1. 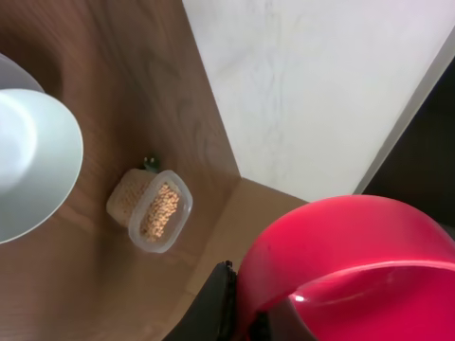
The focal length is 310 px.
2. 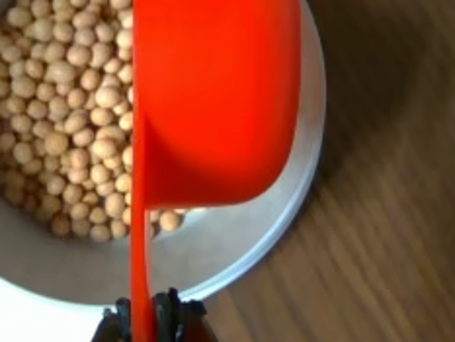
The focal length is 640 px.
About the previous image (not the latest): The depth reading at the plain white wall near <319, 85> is 19.5 inches.
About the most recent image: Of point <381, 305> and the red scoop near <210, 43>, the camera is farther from point <381, 305>.
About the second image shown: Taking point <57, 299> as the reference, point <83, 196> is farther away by 1.4 inches.
